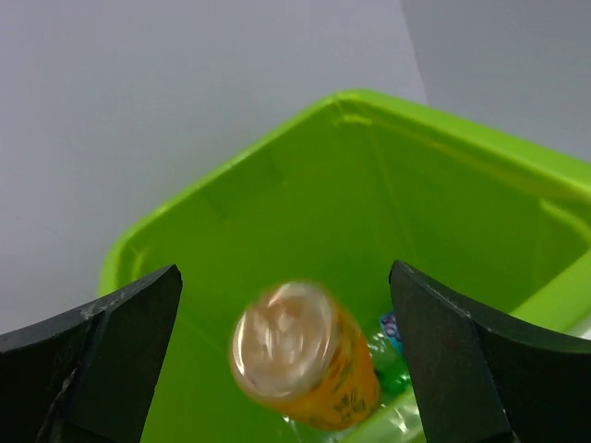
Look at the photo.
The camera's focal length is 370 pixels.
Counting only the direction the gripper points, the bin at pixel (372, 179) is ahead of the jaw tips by 8 in.
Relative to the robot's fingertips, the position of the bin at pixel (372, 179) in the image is higher.
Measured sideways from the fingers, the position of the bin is 3 in to the right.
